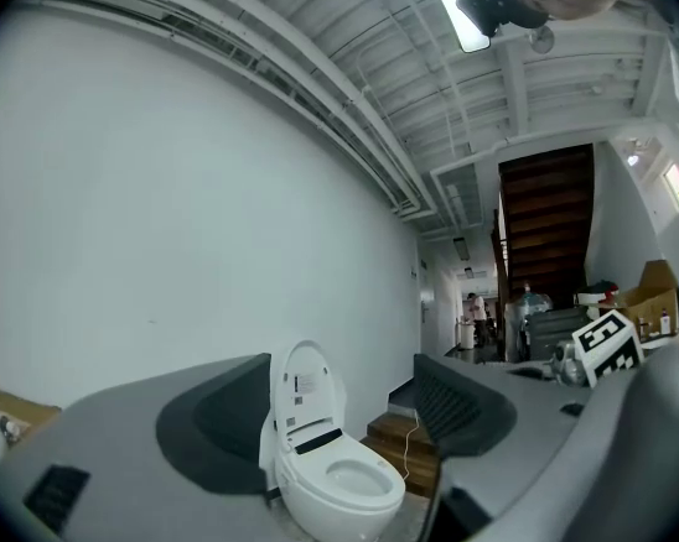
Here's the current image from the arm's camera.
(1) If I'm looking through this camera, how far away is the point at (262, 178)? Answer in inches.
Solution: 37.2 in.
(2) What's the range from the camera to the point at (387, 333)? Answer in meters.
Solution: 1.770 m.
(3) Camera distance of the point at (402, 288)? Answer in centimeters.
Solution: 217.6 cm.
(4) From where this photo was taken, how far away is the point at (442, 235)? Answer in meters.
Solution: 3.055 m.
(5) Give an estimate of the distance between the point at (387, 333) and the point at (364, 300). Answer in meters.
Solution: 0.505 m.
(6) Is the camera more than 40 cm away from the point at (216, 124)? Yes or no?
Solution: Yes.
